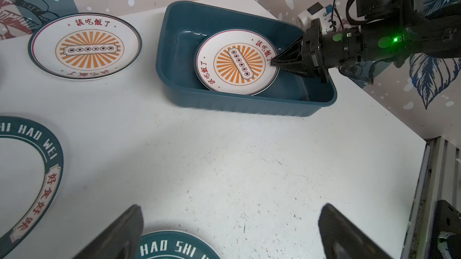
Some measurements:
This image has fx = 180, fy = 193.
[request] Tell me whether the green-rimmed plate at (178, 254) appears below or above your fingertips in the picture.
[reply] below
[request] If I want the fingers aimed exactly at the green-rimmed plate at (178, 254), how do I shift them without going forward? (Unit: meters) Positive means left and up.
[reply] [0.062, -0.165]
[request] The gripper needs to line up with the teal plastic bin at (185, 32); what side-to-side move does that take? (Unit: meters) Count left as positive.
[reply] 0.103
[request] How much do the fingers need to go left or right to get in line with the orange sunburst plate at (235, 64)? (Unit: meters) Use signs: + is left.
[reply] -0.018
